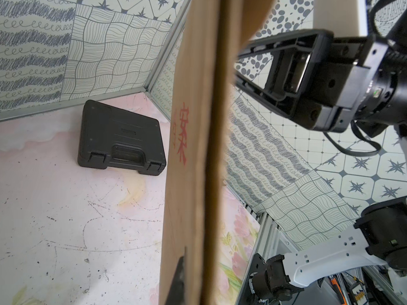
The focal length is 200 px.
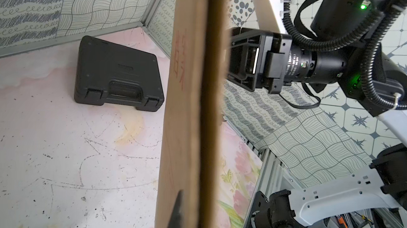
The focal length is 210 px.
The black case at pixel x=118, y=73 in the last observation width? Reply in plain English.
228 mm, roughly.
